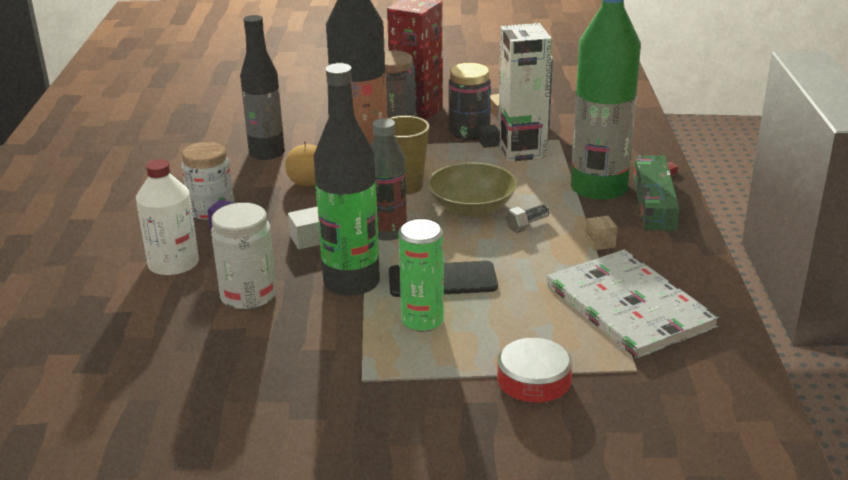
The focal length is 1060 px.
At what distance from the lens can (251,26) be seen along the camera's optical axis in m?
1.64

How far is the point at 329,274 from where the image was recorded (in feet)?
4.52

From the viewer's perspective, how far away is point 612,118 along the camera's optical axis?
152.7 cm

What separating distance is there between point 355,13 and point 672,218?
21.69 inches

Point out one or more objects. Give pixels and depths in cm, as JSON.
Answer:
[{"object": "book", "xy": [632, 303], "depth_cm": 132.9}, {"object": "cube", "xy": [601, 232], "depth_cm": 145.7}]

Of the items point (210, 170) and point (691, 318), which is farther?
point (210, 170)

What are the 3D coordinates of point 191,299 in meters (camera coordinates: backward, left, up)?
(-1.386, 0.305, -0.078)

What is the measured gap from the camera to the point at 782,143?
9.056 ft

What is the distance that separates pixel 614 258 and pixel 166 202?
0.60m

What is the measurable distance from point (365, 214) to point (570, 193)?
16.21 inches

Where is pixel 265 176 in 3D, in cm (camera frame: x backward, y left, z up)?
(-168.6, 25.3, 10.1)

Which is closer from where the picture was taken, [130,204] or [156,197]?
[156,197]

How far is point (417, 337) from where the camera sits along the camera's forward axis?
51.18 inches

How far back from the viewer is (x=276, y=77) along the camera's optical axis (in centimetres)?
168.6

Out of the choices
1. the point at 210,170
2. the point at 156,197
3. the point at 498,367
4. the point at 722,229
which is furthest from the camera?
the point at 722,229

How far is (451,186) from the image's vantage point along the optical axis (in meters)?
1.61

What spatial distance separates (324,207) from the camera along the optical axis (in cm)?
132.6

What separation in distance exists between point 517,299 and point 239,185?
53.0 centimetres
